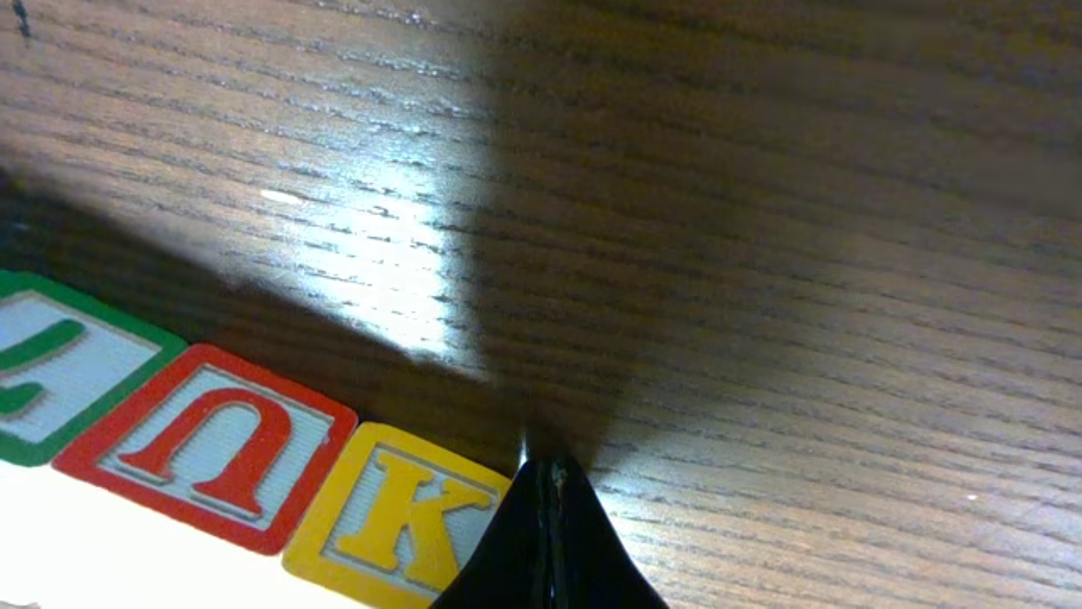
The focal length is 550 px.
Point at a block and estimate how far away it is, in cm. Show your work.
Position in the image: (215, 447)
Opposite edges: (123, 403), (318, 486)
Apparent size = √((318 - 123)² + (486 - 403)²) = 212 px
True size ≈ 3.0 cm
Distance = focal length × true size / apparent size = 550 × 3.0 / 212 = 7.8 cm
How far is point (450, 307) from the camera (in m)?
0.083
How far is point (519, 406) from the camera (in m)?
0.090
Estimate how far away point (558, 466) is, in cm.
8.8
